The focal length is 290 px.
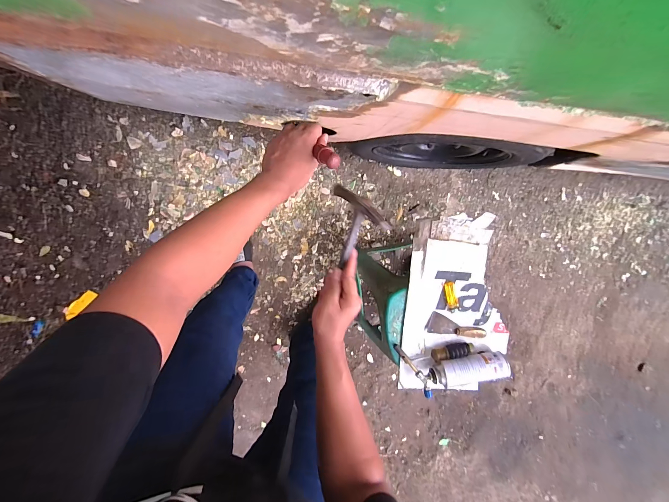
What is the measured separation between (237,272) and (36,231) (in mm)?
709

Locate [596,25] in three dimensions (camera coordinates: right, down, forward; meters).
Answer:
(0.573, -0.493, 0.634)

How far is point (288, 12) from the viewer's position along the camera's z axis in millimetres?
218

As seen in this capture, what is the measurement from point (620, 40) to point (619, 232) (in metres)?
0.978

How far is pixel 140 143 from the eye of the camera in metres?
1.002

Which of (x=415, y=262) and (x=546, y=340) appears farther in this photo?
(x=546, y=340)

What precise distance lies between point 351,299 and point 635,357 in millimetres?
1669

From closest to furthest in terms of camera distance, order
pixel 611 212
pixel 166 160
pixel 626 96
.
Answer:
pixel 626 96
pixel 166 160
pixel 611 212

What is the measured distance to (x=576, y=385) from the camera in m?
1.320

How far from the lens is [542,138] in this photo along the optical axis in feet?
1.606

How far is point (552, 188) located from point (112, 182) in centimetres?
168.0

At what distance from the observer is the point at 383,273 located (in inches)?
32.77

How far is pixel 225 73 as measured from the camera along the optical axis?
13.54 inches

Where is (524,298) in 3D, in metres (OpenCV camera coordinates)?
(0.824, 0.206, 1.259)

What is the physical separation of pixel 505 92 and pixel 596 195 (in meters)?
1.268

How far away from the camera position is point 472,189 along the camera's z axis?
117.2cm

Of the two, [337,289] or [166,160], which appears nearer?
[337,289]

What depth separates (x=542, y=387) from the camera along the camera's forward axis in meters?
1.309

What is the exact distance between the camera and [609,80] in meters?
0.611

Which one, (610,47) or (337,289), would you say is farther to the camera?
(610,47)

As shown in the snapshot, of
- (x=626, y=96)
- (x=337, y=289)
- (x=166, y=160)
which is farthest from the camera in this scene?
(x=166, y=160)

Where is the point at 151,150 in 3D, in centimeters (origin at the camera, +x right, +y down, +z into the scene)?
(-63.6, -34.9, 100.7)

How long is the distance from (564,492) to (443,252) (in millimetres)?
1546
